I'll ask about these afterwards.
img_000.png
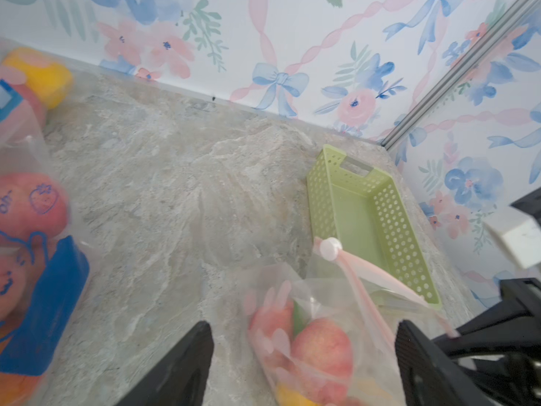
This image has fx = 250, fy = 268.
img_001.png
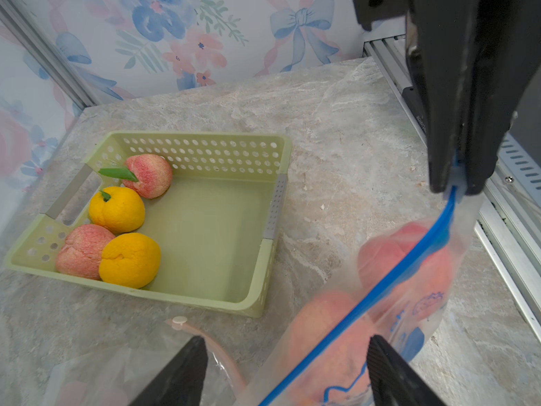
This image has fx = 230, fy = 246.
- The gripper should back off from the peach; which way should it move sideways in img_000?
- Right.
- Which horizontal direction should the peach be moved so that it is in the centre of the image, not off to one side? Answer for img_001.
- Right.
